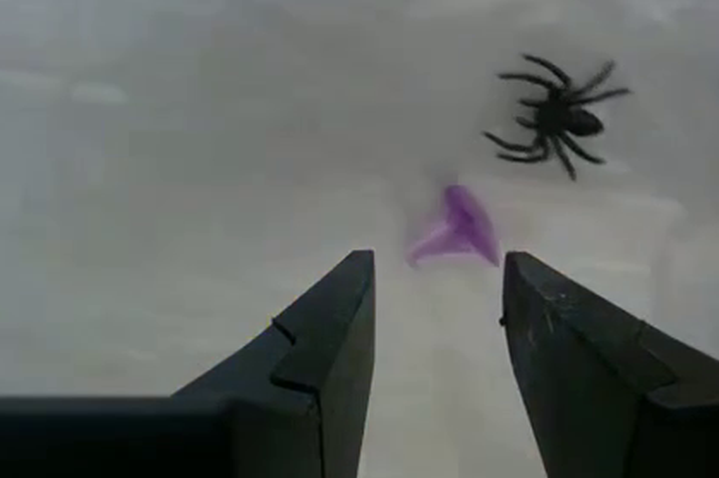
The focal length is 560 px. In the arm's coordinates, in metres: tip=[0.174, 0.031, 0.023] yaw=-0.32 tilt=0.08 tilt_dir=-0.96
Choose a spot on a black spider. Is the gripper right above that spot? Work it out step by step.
Black spider: pixel (561, 120)
Going straight down, the gripper lands at: (437, 217)
Gap right in the image ≈ 0.029 m
Gap up in the image ≈ 0.023 m
Image right, in the arm's axes = (cos(yaw), sin(yaw)) = (cos(-0.32), sin(-0.32)) = (0.949, -0.315)
Image up, in the arm's axes = (-sin(yaw), cos(yaw)) = (0.315, 0.949)
Move = gap right * image right + gap up * image up = 0.029 * (0.949, -0.315) + 0.023 * (0.315, 0.949) = (0.035, 0.013) m
New position = tip + move = (0.174, 0.031) + (0.035, 0.013) = (0.209, 0.044) m
Length of the move = sqrt(0.035^2 + 0.013^2) = 0.037 m
Lined up (within 0.02 m)? 0.037 >= 0.02, so no
